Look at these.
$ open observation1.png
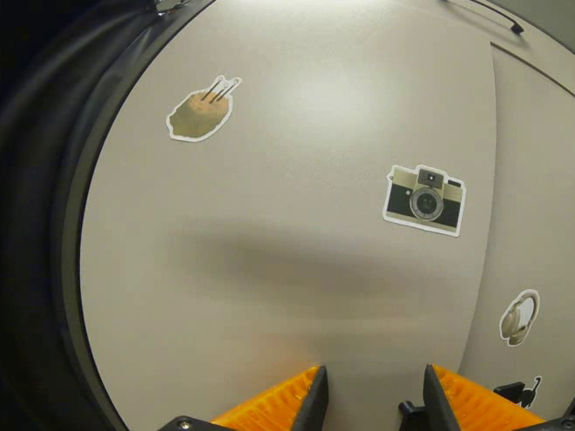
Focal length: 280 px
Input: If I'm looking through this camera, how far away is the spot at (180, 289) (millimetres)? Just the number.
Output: 143
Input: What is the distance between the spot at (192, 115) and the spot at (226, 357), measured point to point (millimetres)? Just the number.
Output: 156
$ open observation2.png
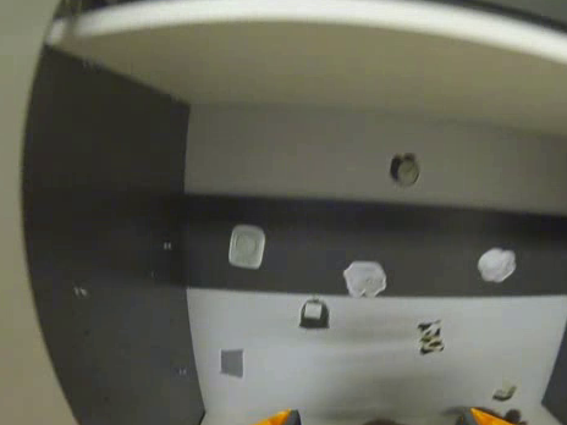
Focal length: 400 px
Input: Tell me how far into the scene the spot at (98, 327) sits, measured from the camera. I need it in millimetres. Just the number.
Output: 229
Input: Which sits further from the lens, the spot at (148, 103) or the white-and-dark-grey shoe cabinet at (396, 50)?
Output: spot at (148, 103)
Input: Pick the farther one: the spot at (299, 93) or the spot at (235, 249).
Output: spot at (235, 249)
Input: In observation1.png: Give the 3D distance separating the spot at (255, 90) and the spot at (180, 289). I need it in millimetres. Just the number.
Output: 131
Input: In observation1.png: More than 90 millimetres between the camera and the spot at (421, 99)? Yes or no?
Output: yes
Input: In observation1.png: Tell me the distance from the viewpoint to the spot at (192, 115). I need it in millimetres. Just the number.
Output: 151
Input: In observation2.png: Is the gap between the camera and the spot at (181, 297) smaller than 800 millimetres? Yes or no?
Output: yes
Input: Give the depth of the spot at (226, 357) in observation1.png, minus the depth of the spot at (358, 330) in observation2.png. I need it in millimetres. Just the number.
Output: -276
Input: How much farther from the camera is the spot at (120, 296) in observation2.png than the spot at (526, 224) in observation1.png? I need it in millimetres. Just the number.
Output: 107
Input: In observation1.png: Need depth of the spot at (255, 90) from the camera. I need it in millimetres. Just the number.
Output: 152
